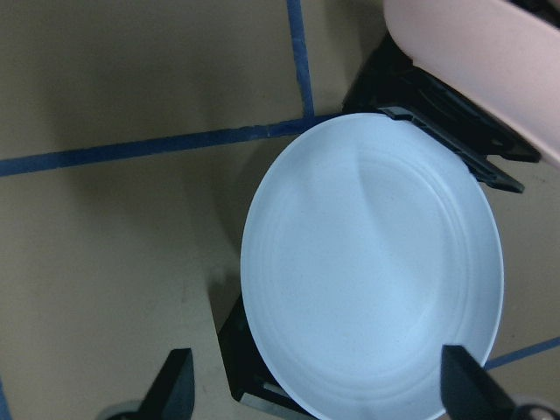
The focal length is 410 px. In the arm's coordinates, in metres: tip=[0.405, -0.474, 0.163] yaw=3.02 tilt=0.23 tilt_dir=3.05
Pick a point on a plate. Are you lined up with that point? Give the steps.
Plate: at (372, 267)
Where the gripper would land: (269, 291)
Error right in the picture ≈ 0.079 m
Error up in the picture ≈ 0.003 m
Picture right, in the arm's axes = (cos(yaw), sin(yaw)) = (cos(3.02), sin(3.02)) = (-0.993, 0.121)
Picture up, in the arm's axes = (-sin(yaw), cos(yaw)) = (-0.121, -0.993)
Move = error right · picture right + error up · picture up = 0.079 · (-0.993, 0.121) + 0.003 · (-0.121, -0.993) = (-0.079, 0.007) m
Goal = tip + move = (0.405, -0.474) + (-0.079, 0.007) = (0.326, -0.467) m
Length of the move = √((-0.079)² + 0.007²) = 0.079 m
Lined up (within 0.02 m)? 0.079 ≥ 0.02, so no
